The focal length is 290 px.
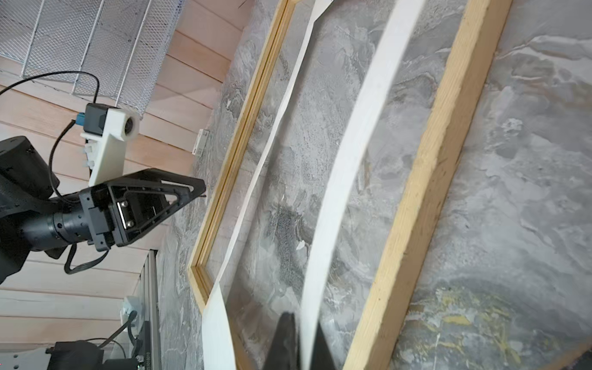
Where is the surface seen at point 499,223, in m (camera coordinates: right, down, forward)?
(0.102, 0.018, 0.145)

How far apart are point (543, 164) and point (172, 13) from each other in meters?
0.60

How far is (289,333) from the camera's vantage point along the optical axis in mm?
84

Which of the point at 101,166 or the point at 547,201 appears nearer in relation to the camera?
the point at 547,201

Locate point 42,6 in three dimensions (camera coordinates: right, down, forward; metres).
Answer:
(-0.397, -0.263, 0.434)

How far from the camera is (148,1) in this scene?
500 millimetres

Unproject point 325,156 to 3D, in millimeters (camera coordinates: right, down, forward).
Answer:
(27, -26, 273)

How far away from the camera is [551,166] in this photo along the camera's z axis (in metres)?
0.13

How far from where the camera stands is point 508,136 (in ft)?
0.49

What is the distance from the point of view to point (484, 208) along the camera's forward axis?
152mm

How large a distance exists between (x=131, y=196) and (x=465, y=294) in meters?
0.31

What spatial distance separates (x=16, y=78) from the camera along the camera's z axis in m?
0.55

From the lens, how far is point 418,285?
17.3cm

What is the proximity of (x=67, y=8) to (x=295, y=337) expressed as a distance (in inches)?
24.16

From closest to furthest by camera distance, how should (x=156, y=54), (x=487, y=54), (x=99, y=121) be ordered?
(x=487, y=54) → (x=99, y=121) → (x=156, y=54)

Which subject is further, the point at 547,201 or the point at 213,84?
the point at 213,84

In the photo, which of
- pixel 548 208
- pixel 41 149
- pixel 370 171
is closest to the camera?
pixel 548 208

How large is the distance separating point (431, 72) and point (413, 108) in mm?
26

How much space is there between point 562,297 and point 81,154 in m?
0.79

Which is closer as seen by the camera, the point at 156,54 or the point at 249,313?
the point at 249,313

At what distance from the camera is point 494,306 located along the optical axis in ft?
0.46

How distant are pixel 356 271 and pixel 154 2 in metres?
0.56

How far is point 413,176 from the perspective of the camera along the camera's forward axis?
167 millimetres
